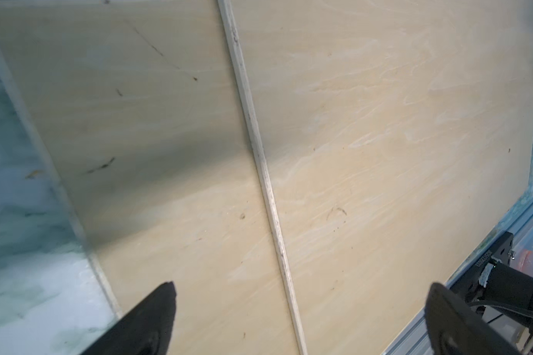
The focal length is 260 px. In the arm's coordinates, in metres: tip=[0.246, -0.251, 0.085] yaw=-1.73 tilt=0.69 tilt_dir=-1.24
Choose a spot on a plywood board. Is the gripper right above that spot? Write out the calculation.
Plywood board: pixel (387, 70)
Where the gripper would land: (229, 231)
Offset right in the image: about 0.122 m
Offset up in the image: about 0.090 m
Image right, in the arm's axes = (cos(yaw), sin(yaw)) = (cos(-1.73), sin(-1.73)) = (-0.159, -0.987)
Image up, in the arm's axes = (-sin(yaw), cos(yaw)) = (0.987, -0.159)
Move = offset right * image right + offset up * image up = 0.122 * (-0.159, -0.987) + 0.090 * (0.987, -0.159) = (0.069, -0.135) m
New position = tip + move = (0.246, -0.251) + (0.069, -0.135) = (0.315, -0.386) m
Distance to move = sqrt(0.069^2 + (-0.135)^2) = 0.152 m
Lined up (within 0.02 m)? 0.152 >= 0.02, so no
